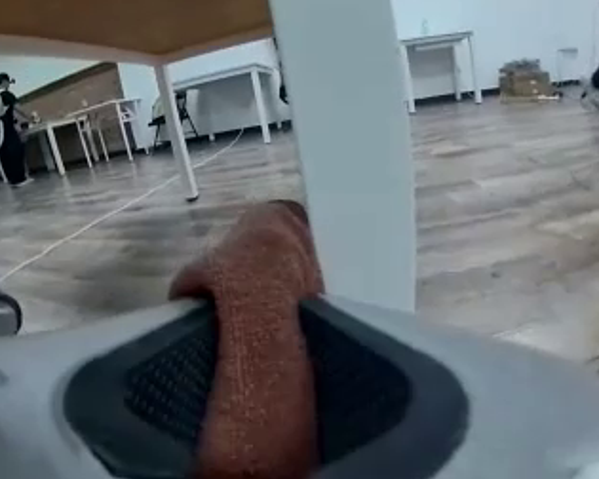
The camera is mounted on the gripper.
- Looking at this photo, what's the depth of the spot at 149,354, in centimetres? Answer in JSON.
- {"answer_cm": 7.2}
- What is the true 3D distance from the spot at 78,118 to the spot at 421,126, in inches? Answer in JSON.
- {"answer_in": 158.3}
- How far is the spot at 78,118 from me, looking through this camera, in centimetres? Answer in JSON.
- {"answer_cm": 289.3}
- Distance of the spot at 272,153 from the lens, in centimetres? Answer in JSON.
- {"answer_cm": 205.0}
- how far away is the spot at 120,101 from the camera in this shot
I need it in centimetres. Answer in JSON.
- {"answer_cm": 263.8}
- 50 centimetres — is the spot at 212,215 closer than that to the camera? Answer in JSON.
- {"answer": false}
